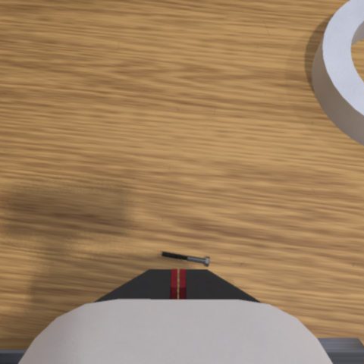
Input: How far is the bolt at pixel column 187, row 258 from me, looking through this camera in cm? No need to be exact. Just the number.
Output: 21
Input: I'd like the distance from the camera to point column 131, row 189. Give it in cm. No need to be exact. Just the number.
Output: 23
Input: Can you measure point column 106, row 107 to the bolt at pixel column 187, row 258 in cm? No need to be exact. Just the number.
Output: 11
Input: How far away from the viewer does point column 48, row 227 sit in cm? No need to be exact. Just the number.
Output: 22
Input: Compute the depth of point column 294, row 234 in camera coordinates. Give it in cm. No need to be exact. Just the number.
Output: 22
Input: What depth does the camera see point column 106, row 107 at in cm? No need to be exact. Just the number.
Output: 25
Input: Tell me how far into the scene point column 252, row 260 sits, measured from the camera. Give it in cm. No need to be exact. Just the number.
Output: 21
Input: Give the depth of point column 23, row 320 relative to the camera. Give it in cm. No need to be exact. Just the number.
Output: 21
